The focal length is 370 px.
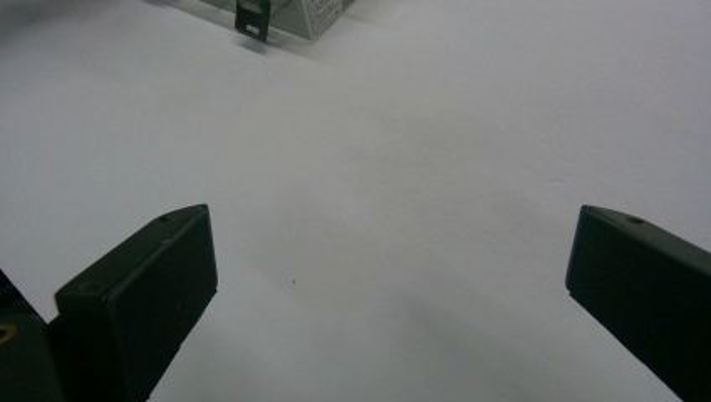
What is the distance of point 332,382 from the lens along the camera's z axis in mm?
145

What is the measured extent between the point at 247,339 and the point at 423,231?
0.09 m

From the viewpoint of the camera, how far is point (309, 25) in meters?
0.23

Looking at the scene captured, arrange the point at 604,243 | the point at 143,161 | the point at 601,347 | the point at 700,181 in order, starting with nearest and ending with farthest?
the point at 604,243, the point at 601,347, the point at 700,181, the point at 143,161

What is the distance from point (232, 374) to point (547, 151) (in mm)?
180

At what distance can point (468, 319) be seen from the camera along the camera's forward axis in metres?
0.15

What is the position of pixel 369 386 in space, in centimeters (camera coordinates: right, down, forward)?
(0.6, 7.3, 14.3)

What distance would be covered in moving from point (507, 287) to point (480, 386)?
0.135ft

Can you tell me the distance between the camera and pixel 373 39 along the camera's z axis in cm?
24.0

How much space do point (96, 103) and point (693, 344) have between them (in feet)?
1.02

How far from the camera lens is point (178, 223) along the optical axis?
0.259 ft

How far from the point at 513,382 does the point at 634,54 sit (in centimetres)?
19.6

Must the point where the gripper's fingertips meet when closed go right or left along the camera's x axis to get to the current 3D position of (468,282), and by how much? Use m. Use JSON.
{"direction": "right", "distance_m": 0.040}

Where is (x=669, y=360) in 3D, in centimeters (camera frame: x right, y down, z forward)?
(5.9, 3.0, 6.8)

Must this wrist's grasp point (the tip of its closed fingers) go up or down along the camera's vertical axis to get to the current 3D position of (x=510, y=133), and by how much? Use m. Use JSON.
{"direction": "up", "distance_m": 0.042}

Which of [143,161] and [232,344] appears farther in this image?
[143,161]

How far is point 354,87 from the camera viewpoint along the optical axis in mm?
222

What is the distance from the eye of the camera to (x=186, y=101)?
235mm

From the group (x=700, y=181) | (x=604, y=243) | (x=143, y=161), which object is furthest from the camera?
(x=143, y=161)

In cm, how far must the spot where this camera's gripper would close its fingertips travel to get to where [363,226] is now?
6.4

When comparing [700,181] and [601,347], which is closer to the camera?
[601,347]

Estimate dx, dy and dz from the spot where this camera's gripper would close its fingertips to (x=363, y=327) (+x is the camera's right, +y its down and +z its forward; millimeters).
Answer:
(-5, 47, 41)

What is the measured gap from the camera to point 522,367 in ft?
0.46

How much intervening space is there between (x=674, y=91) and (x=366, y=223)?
17.8 cm

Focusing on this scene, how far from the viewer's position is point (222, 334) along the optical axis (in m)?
0.16

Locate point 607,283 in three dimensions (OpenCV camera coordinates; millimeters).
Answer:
(56, 19, 81)

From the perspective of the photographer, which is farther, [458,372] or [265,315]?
[265,315]
